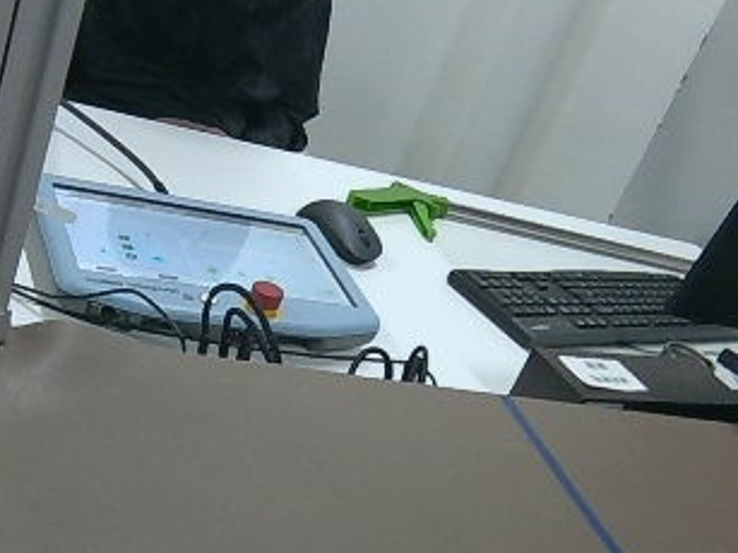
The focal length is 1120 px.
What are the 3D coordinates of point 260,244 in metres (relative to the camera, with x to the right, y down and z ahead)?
(-0.106, -0.031, 1.094)

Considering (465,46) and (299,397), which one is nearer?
(299,397)

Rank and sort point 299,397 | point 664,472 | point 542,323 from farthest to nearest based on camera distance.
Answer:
point 542,323, point 664,472, point 299,397

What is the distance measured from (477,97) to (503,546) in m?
2.29

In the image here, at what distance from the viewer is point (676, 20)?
239.0 cm

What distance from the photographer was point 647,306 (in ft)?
4.57

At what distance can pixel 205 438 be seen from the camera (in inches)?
24.99

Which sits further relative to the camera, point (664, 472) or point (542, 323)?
point (542, 323)

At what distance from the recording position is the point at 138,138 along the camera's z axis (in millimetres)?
1311

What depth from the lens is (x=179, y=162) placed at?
1281 mm

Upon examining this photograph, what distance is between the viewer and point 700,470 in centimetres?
83.6

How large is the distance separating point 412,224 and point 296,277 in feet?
1.17

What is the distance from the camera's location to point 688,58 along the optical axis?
2.36m

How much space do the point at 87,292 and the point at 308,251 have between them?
0.949 ft

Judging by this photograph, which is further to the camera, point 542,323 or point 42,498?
point 542,323

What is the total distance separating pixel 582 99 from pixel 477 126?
1.153 ft

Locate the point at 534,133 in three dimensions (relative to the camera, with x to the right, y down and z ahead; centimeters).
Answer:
(39.1, -33.6, 269.6)

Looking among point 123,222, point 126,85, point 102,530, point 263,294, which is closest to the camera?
point 102,530

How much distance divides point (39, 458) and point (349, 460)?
0.19 m

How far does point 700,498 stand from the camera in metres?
0.80

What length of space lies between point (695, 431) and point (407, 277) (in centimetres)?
42.1

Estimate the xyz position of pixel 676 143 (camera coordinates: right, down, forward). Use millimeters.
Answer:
(656, -282, 2444)

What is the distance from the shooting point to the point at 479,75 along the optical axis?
2848mm
